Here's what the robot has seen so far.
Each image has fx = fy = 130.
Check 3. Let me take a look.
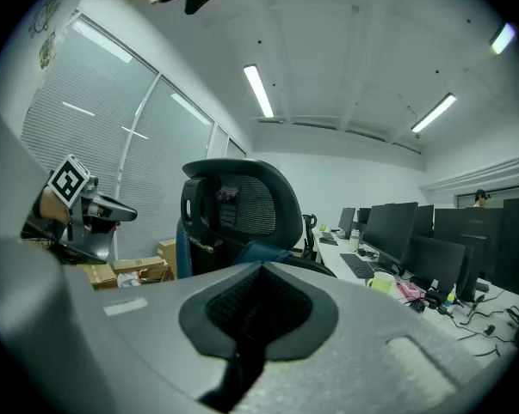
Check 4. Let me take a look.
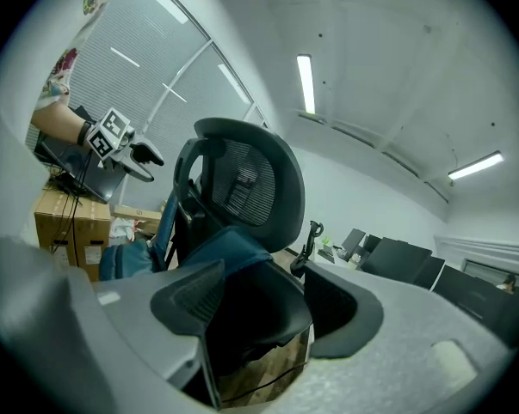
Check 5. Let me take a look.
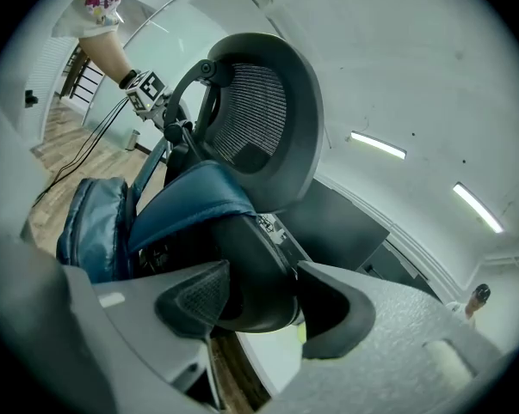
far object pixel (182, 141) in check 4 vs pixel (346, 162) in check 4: pixel (346, 162) in check 4
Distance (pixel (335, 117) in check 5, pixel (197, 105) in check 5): 9.7 feet
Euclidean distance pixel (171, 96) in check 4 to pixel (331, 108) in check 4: 9.3 feet
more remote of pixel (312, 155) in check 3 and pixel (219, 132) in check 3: pixel (312, 155) in check 3
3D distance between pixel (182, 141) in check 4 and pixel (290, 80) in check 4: 7.6 feet
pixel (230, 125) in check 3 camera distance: 7.2 feet
